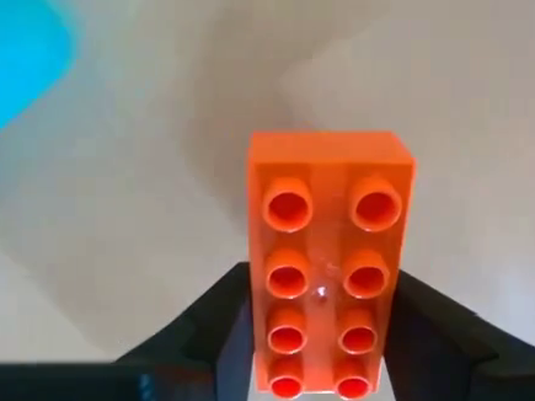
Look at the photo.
the orange-red block seen at (325,263) span = 6 centimeters
the orange-red block seen at (325,263) width (real) = 3 centimeters
the orange-red block seen at (325,263) distance from lens = 8 centimeters
